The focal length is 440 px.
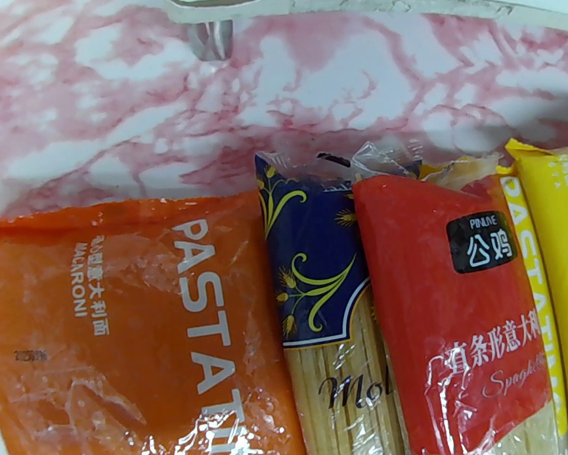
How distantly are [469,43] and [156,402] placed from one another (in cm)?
26.8

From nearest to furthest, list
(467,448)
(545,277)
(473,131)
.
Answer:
(467,448)
(545,277)
(473,131)

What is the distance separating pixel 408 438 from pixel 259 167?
0.390 feet

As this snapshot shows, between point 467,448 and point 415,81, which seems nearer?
point 467,448

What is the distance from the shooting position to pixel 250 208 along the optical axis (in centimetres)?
18.9

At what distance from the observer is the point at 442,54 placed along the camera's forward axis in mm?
246

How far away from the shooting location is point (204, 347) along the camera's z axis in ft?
0.52

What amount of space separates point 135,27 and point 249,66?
7.6cm

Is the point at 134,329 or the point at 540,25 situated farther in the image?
the point at 540,25

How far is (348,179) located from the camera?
177 mm

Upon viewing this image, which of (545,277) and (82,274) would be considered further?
(545,277)

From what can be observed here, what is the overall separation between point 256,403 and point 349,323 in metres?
0.05

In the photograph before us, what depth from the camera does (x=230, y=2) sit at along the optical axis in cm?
17.1

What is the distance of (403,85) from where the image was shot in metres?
0.24

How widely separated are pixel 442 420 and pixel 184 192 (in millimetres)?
155

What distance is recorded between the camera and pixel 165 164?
0.711 ft

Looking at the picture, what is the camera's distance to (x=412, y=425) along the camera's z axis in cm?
14.5

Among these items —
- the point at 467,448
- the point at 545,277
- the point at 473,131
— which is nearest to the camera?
the point at 467,448

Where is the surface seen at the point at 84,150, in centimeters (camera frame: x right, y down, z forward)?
(-10.6, -4.1, 21.4)

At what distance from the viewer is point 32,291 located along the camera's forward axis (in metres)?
0.15

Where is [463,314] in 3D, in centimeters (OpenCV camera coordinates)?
(6.4, 3.0, 14.7)

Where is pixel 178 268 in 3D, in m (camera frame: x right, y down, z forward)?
(-0.040, 0.015, 0.164)
